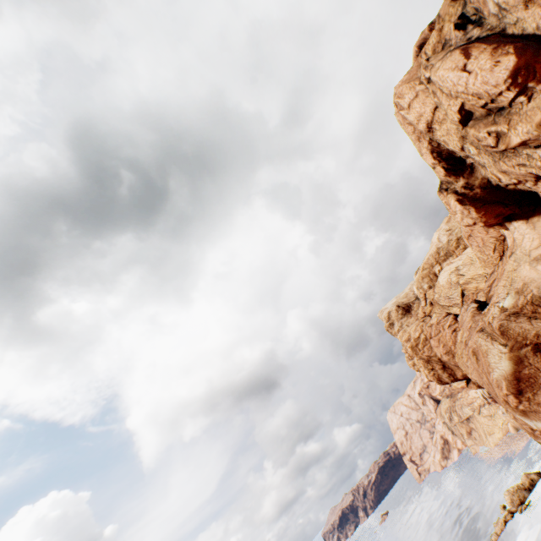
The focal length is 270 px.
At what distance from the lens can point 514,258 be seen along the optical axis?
1647 centimetres

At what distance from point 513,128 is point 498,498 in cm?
8972

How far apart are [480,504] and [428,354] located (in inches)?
1845

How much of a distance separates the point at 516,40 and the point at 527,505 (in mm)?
80093

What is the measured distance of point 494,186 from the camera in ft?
51.8

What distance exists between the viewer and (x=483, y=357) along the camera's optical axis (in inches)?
764

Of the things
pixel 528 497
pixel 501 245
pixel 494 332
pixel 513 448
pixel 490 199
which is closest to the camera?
pixel 490 199

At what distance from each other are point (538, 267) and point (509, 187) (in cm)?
479

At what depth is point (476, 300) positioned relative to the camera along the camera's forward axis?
2311 cm

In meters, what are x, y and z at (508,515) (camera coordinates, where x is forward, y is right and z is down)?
(54.28, 47.75, 49.11)

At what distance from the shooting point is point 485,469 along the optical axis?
78.8 metres

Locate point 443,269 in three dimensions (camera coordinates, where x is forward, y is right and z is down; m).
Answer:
(59.53, 38.04, -0.28)

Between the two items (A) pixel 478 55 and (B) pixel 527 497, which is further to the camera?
(B) pixel 527 497

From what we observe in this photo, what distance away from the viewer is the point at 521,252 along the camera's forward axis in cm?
1582

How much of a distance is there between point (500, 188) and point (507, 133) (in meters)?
5.97

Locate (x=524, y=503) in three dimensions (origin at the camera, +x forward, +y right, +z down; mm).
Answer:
(53906, 50621, 46410)

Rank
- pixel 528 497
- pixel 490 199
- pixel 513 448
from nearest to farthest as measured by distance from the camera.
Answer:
pixel 490 199 → pixel 528 497 → pixel 513 448

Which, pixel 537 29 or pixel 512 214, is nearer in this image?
pixel 537 29

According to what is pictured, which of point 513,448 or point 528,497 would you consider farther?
point 513,448

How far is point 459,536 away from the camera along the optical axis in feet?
216

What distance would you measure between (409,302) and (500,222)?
193 ft

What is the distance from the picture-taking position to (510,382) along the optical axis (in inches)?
706

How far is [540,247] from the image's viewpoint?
14828 millimetres
